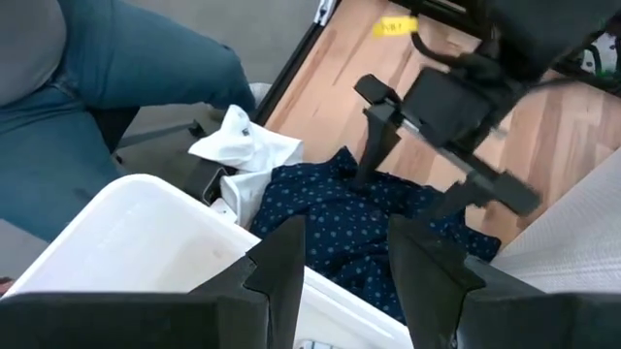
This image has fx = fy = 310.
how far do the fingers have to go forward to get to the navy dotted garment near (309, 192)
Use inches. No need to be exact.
~8 inches
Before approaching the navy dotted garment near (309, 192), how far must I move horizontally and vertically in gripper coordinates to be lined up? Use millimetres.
Left by 16 millimetres / down by 79 millimetres
